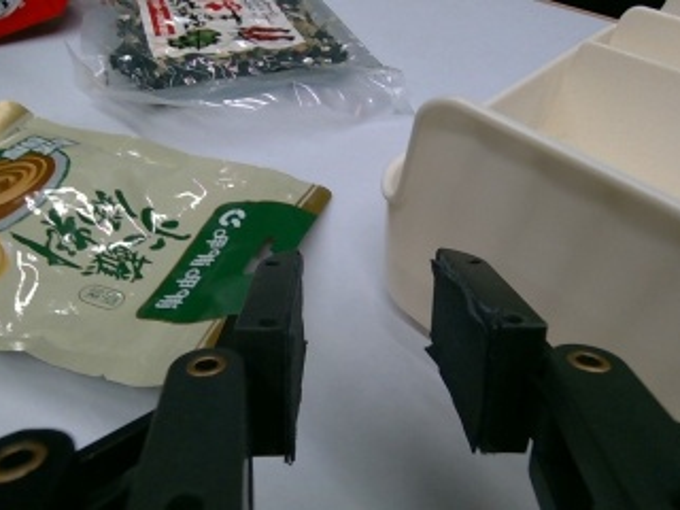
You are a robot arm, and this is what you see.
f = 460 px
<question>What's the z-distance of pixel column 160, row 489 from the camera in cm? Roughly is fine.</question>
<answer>5</answer>
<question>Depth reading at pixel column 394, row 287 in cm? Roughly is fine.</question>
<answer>17</answer>
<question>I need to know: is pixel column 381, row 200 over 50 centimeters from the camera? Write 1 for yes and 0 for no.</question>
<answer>0</answer>
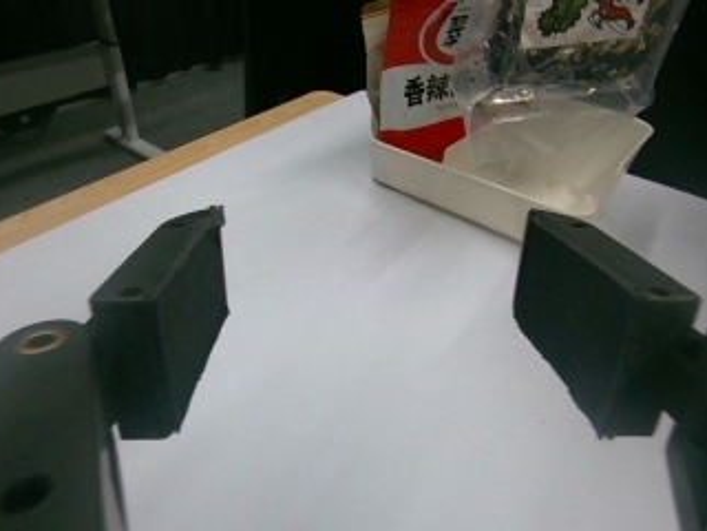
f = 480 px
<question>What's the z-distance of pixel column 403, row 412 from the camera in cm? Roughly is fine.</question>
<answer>30</answer>
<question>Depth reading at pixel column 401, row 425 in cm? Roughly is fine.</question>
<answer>29</answer>
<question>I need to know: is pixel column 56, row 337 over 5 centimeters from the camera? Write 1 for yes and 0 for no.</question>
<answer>1</answer>
